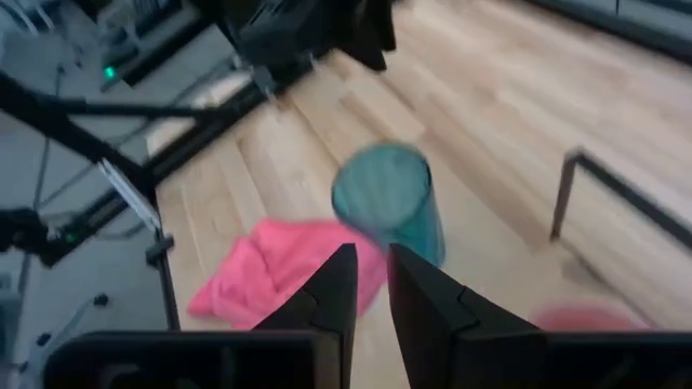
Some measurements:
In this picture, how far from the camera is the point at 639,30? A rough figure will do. Depth: 0.44 m.
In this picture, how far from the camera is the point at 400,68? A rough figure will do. Depth: 0.60 m.
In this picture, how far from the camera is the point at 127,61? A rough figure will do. Depth: 0.95 m.
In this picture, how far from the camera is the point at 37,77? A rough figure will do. Depth: 3.53 m.
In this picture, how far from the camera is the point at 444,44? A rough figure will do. Depth: 0.59 m.
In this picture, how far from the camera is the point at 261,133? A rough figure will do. Depth: 0.67 m.
